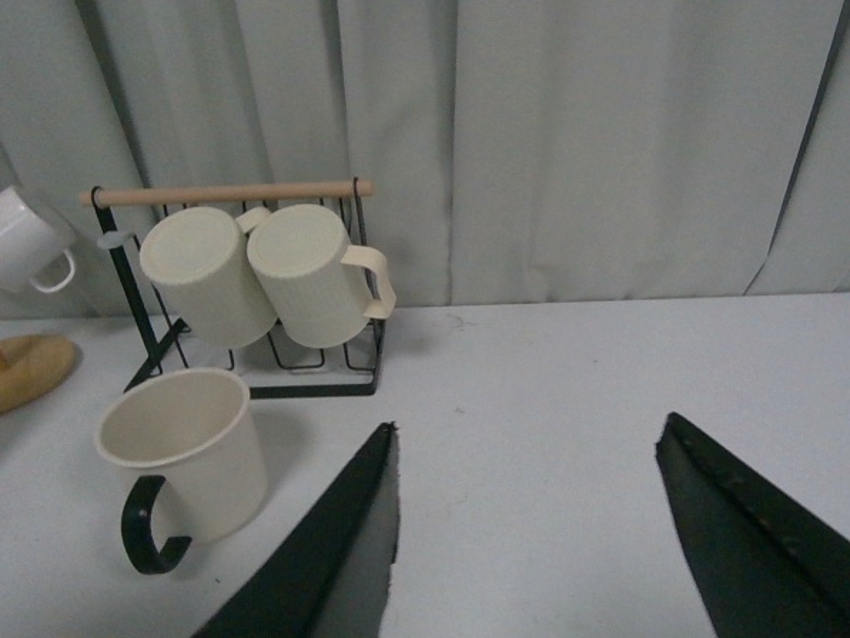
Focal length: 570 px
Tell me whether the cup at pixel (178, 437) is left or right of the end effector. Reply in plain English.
With respect to the fingers, the cup at pixel (178, 437) is located on the left.

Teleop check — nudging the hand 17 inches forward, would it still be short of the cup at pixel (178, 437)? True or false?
False.

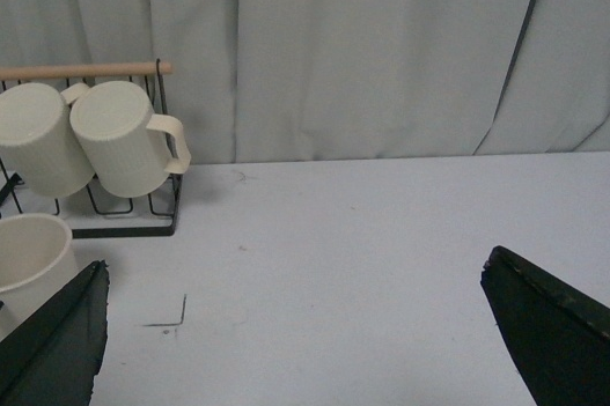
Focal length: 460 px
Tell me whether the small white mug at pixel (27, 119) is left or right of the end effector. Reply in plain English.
With respect to the fingers, the small white mug at pixel (27, 119) is located on the left.

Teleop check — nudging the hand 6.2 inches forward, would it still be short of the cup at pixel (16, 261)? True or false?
True.

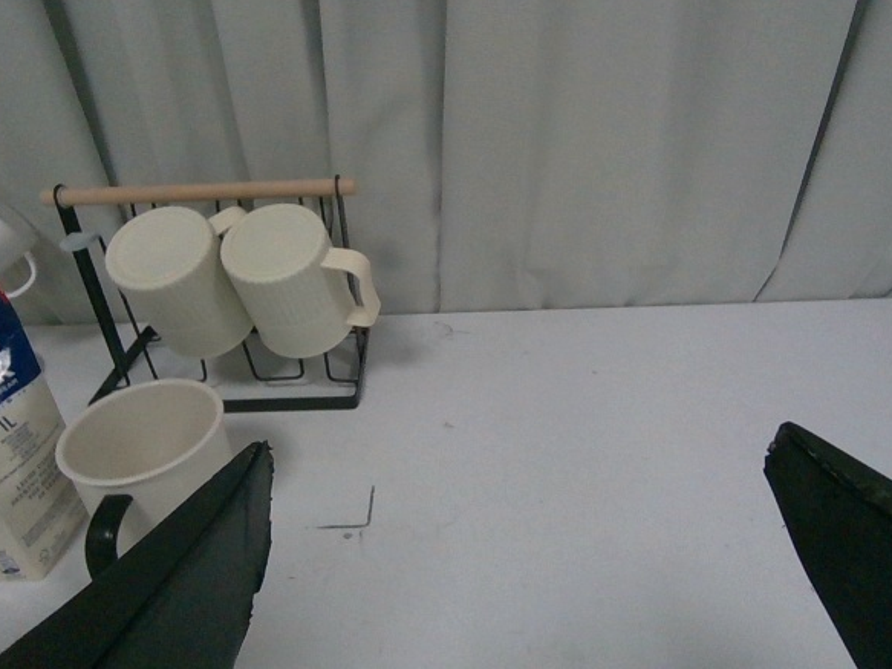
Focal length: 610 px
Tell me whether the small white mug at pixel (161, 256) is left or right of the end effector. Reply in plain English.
With respect to the fingers, the small white mug at pixel (161, 256) is located on the left.

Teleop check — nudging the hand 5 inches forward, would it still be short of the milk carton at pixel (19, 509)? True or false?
True.

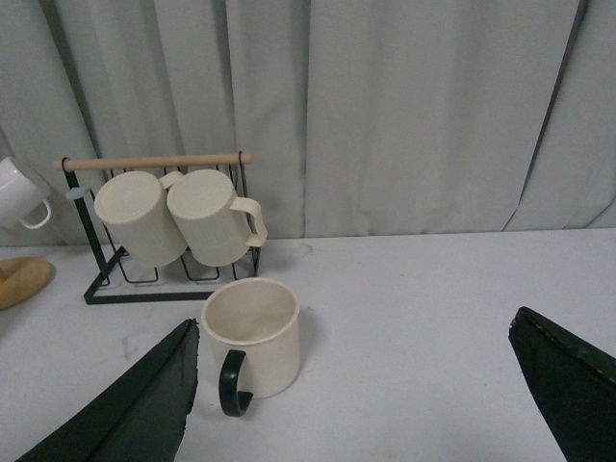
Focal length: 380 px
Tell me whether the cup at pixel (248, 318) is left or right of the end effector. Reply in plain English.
With respect to the fingers, the cup at pixel (248, 318) is located on the left.

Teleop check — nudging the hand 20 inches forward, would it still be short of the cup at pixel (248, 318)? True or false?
False.

